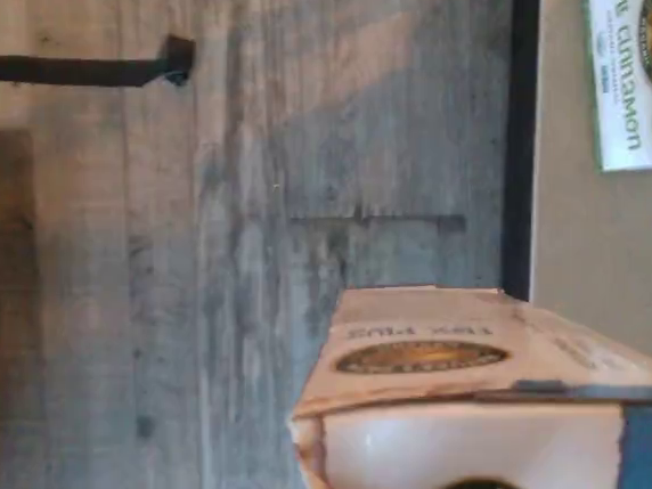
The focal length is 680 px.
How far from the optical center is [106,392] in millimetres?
511

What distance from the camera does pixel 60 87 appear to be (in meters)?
0.50

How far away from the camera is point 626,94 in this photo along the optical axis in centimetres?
38.0

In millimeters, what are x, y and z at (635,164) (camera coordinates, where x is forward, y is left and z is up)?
(382, -170, 44)

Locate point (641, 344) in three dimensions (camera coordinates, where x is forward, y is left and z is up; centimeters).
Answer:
(43.5, -19.9, -6.3)

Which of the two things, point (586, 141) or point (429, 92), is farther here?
point (429, 92)

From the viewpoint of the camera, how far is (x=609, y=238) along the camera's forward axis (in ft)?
1.42

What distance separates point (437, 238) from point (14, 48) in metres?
0.34

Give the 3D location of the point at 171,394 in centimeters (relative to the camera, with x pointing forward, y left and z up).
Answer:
(51.2, 11.5, -11.2)

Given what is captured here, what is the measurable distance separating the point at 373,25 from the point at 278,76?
0.08 m

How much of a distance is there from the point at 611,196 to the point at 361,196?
16.9 cm

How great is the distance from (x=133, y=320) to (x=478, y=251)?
26.1cm

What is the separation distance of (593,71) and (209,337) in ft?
1.04

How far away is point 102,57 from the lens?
502 millimetres

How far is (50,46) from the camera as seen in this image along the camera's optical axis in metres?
0.50

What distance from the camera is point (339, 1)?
50.1 centimetres

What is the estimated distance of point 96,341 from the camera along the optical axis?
0.51 meters

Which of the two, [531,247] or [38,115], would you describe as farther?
[38,115]

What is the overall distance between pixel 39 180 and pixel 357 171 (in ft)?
0.76

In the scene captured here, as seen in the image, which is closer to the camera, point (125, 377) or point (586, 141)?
point (586, 141)

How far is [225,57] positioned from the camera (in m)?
0.50
